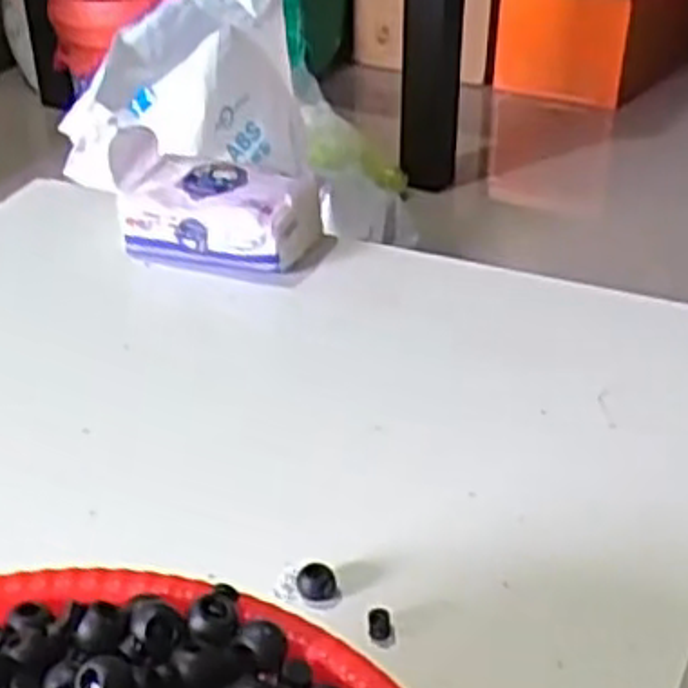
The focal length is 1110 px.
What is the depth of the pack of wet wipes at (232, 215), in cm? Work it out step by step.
Opposite edges: (115, 198), (324, 237)
Physical span ~ 13.2 cm
Span in the image = sqrt((324 - 115)**2 + (237 - 198)**2) = 213 px
Distance = focal length * physical span / span in the image = 1110 * 13.2 / 213 = 68.8 cm
